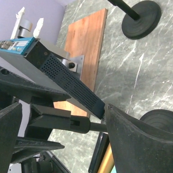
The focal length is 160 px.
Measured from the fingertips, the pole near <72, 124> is 34 mm away.
